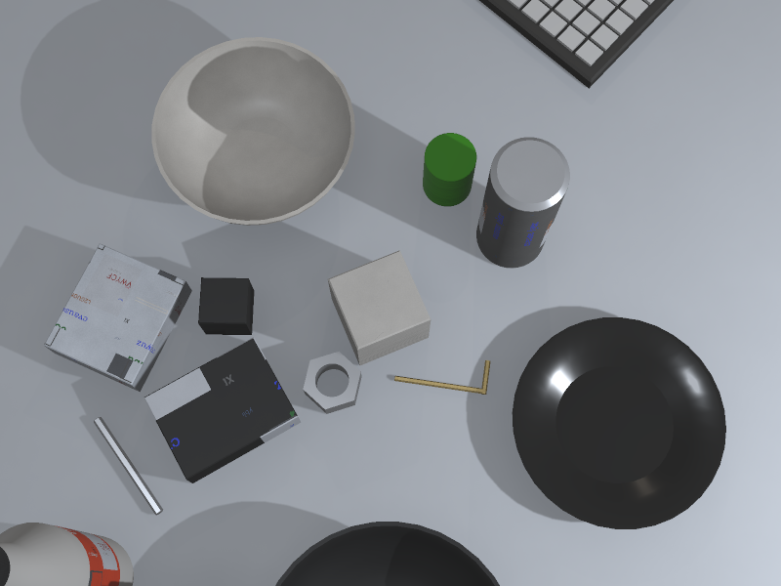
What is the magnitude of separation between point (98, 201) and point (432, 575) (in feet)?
1.270

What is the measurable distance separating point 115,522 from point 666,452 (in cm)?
40.5

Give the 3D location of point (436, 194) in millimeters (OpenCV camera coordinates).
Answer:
(36, -76, 828)

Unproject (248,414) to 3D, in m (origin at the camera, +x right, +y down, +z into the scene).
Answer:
(-0.102, 0.088, 0.774)

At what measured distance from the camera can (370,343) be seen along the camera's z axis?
0.758 m

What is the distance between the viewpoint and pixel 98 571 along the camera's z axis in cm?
67.7

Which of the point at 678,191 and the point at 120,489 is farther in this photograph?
the point at 678,191

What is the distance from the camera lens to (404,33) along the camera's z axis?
88.8 centimetres

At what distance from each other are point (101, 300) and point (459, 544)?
0.316m

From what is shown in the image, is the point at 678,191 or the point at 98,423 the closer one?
the point at 98,423

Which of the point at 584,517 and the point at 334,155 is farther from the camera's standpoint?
the point at 334,155

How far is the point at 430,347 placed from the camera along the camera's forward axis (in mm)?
815

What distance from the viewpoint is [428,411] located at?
31.56 inches

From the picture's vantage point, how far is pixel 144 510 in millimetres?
782

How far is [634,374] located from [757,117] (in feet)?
0.787

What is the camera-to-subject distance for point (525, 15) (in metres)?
0.877

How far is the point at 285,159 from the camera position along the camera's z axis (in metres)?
0.853
